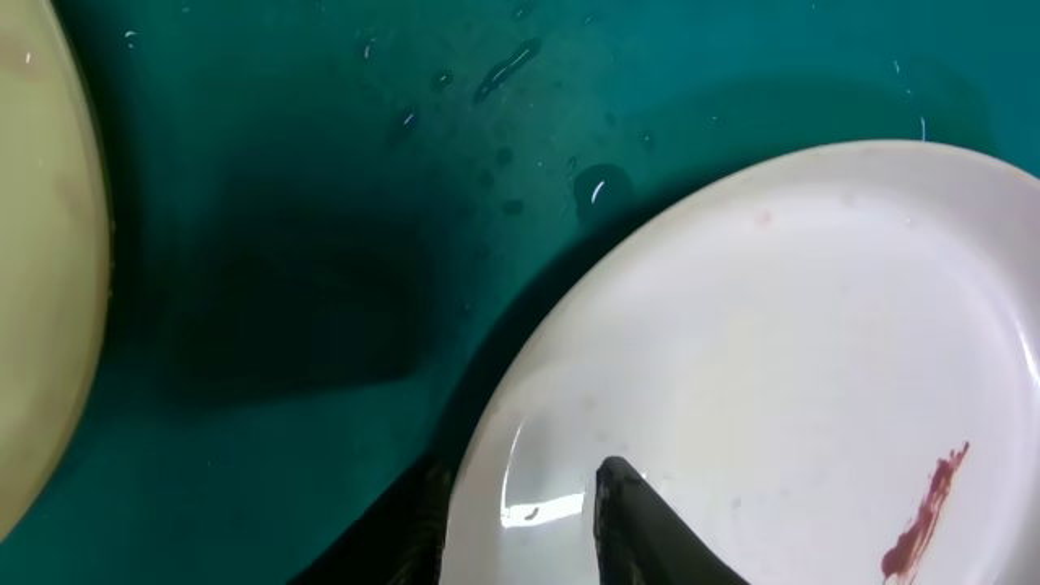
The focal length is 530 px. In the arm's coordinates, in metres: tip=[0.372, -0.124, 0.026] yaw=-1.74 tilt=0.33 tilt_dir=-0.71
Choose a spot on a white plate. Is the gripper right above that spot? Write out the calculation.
White plate: pixel (785, 350)
Where the gripper would land: (501, 432)
Gap right in the image ≈ 0.069 m
Gap up in the image ≈ 0.016 m
Image right, in the arm's axes = (cos(yaw), sin(yaw)) = (cos(-1.74), sin(-1.74)) = (-0.168, -0.986)
Image up, in the arm's axes = (-sin(yaw), cos(yaw)) = (0.986, -0.168)
Move = gap right · image right + gap up · image up = 0.069 · (-0.168, -0.986) + 0.016 · (0.986, -0.168) = (0.004, -0.071) m
New position = tip + move = (0.372, -0.124) + (0.004, -0.071) = (0.376, -0.195) m
Distance to move = √(0.004² + (-0.071)²) = 0.071 m
Lined up (within 0.02 m)? 0.071 ≥ 0.02, so no
